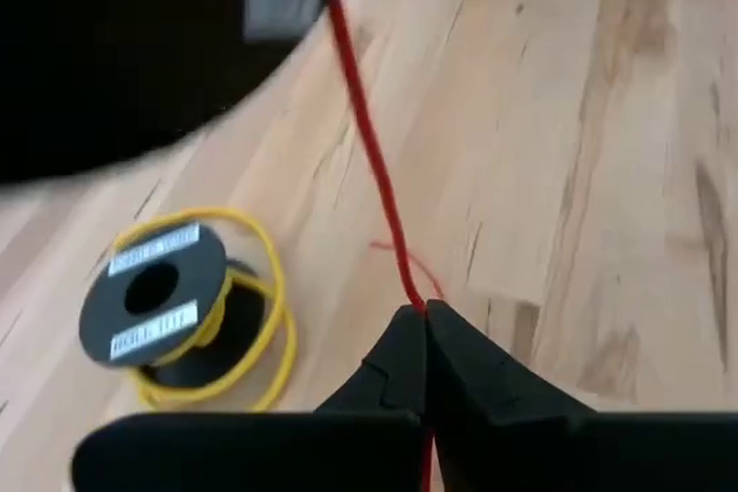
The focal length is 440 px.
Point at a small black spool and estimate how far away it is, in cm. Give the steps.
Position in the image: (155, 291)
Edge pixels: (114, 256), (228, 370)
Size in pixels = sqrt((228 - 114)**2 + (370 - 256)**2) = 161 px
Physical size ~ 7.2 cm
Distance from the camera = focal length * physical size / size in pixels = 440 * 7.2 / 161 = 19.7 cm
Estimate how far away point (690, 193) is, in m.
0.206
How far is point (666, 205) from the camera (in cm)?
20.5
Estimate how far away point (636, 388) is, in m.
0.169
